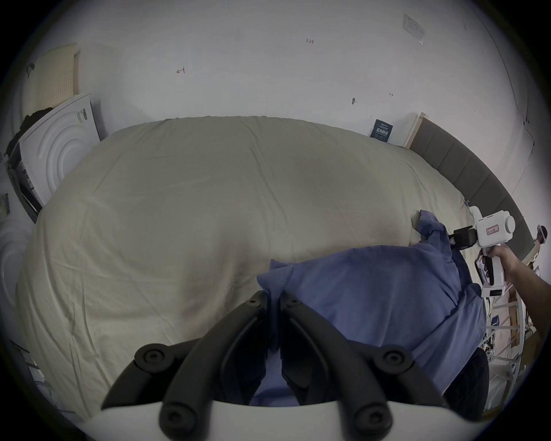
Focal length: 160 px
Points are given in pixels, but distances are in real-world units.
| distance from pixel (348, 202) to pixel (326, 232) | 11 cm. |
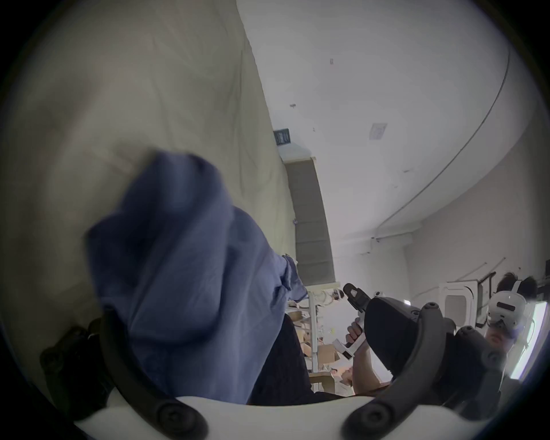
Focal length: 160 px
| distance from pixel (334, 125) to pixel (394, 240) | 436 cm. |
